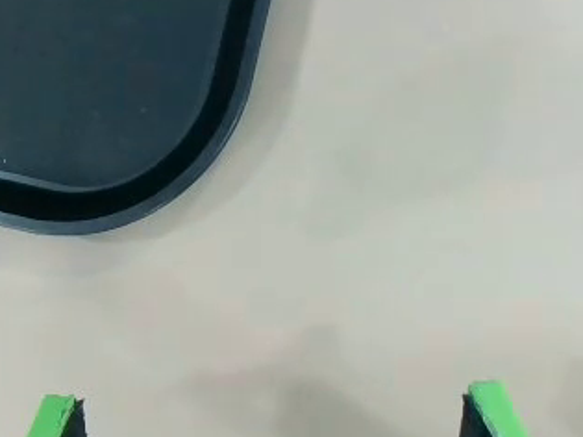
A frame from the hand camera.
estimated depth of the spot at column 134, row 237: 0.209 meters
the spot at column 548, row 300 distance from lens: 0.207 meters
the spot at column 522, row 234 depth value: 0.208 meters
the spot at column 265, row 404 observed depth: 0.205 meters
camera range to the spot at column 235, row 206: 0.209 meters
